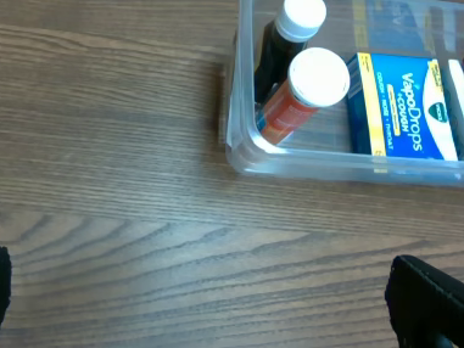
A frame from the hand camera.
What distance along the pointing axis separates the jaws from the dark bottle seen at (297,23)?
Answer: Roughly 19 centimeters.
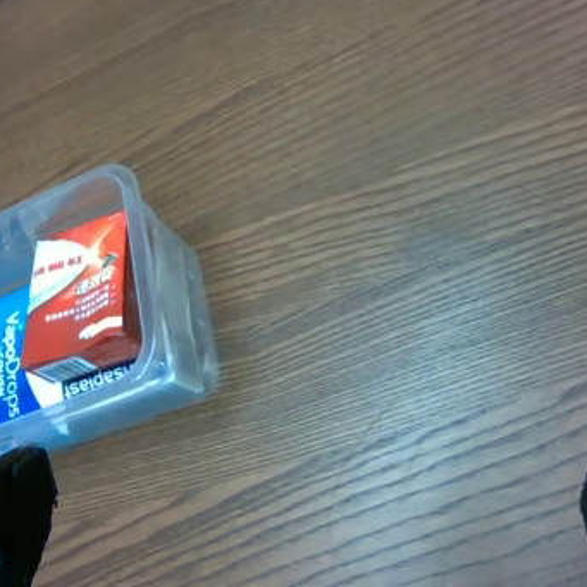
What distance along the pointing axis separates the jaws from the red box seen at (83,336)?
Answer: Roughly 19 centimeters.
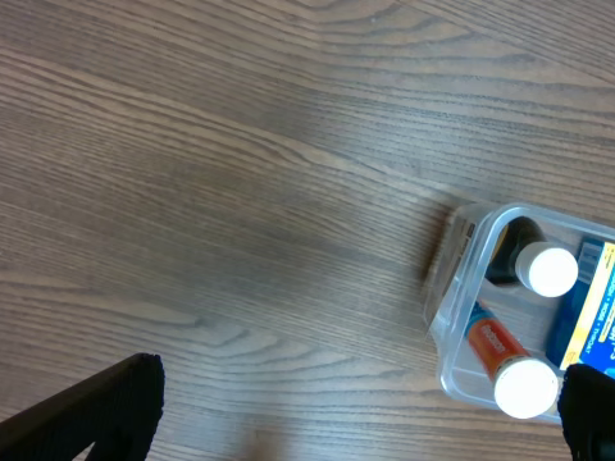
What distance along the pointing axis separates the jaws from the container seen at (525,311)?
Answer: Roughly 23 centimeters.
